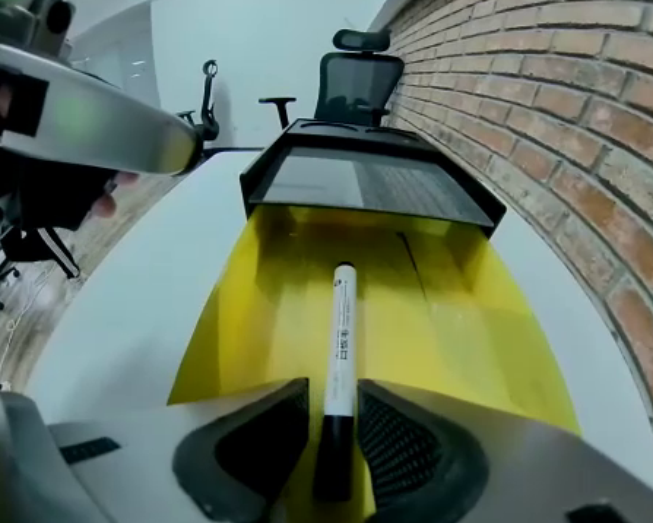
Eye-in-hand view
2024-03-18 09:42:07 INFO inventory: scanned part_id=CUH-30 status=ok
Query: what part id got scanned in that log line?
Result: the scanned part id was CUH-30.
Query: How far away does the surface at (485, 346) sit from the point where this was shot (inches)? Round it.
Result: 5
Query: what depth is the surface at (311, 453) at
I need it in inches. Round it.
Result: 3
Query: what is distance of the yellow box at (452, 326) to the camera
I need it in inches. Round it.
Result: 6
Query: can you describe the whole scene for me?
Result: a gripper with dark pads is reaching toward a black and white marker in an open yellow box on a white table. there's a black-framed item with a grey panel just behind the box. a brick wall runs along the right, and a dark office chair stands at the far end.
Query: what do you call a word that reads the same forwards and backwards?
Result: a palindrome
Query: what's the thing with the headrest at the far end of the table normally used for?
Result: it's an office chair, so it's used for sitting at a desk.
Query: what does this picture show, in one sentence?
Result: it shows a gripper's view of a marker in a yellow box on a white table, with a brick wall and an office chair nearby.
